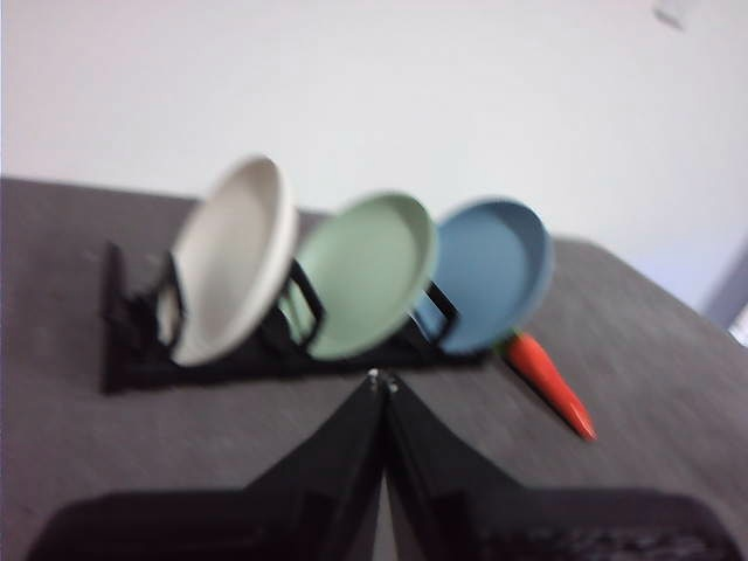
[request] How far is the green plate at (365, 272) laterally from where the fingertips are (m)? Tell me briefly.
[reply] 0.020 meters to the left.
[request] Would the gripper still be short of the green plate at (365, 272) after advancing 0.6 meters in the direction it points?
[reply] No.
